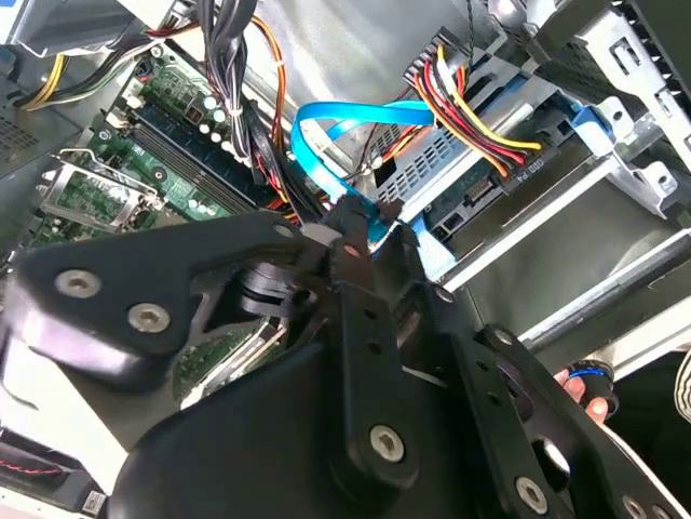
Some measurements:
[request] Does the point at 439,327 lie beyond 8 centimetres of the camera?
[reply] yep
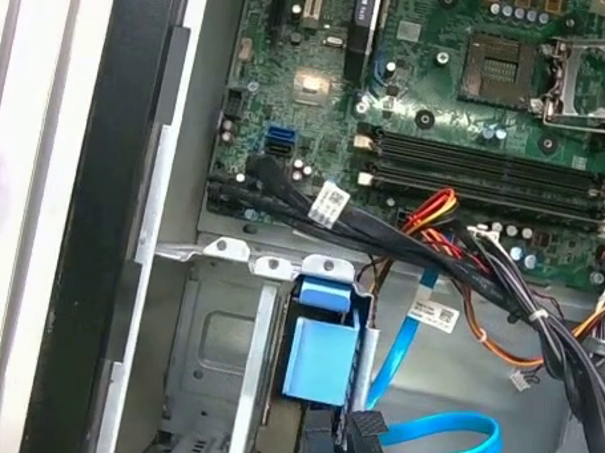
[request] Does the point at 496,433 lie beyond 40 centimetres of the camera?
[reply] nope
